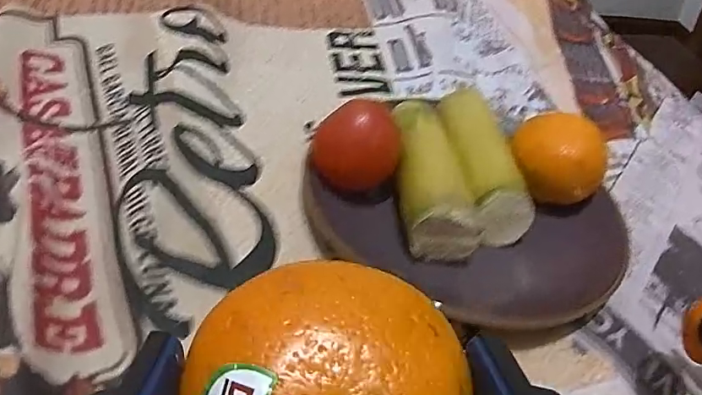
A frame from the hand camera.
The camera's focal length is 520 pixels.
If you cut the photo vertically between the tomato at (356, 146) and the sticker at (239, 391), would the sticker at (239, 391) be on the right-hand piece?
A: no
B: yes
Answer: A
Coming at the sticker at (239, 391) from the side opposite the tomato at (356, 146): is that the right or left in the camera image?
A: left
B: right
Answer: A
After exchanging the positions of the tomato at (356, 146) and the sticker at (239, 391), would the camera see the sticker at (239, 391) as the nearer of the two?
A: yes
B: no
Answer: B
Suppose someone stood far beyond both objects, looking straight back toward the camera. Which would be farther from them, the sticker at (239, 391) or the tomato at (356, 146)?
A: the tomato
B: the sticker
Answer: B
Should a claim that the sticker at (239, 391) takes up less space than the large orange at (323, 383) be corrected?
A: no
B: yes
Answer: A
